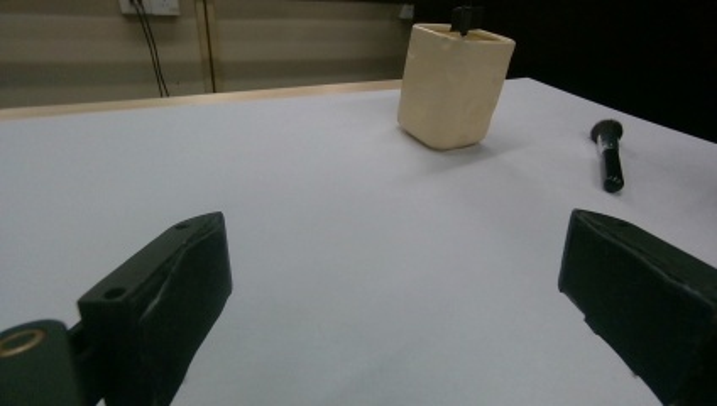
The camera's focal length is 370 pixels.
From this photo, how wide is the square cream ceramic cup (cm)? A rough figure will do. About 10 centimetres
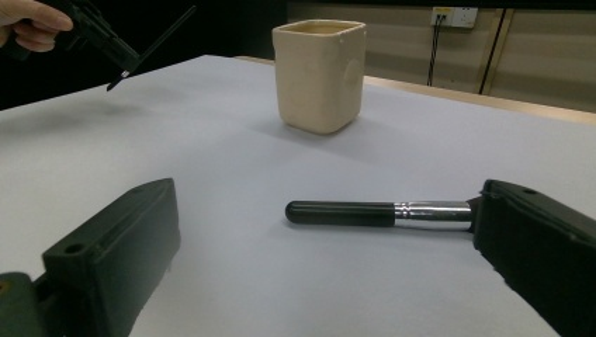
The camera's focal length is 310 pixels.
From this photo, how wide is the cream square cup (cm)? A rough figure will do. About 10 centimetres
